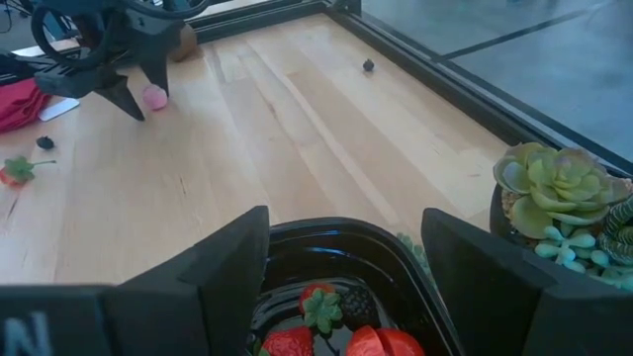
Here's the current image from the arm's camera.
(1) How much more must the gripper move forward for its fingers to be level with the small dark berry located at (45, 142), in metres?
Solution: 0.280 metres
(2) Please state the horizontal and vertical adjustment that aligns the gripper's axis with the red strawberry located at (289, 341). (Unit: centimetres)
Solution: 2.7 centimetres to the left and 10.5 centimetres down
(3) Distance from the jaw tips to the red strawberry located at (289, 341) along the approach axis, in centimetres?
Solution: 5.0 centimetres
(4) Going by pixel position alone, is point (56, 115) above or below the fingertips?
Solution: above
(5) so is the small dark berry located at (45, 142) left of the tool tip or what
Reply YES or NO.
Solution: YES
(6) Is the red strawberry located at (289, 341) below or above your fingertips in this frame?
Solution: below
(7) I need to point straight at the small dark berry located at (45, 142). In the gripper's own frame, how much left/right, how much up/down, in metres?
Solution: 0.339 metres to the left and 0.042 metres down
